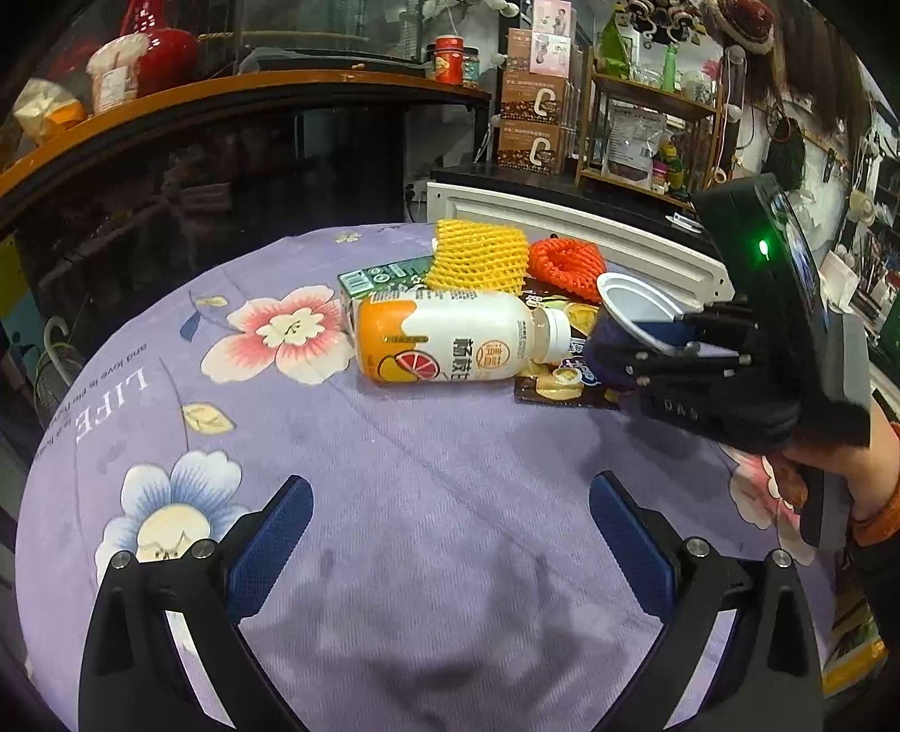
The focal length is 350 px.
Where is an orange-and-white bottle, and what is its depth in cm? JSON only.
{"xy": [420, 334], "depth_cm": 20.3}
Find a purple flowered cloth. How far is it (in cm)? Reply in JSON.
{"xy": [451, 588], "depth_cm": 13.9}
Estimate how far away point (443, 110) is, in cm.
99.9
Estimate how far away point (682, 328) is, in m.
0.184
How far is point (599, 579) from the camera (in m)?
0.140
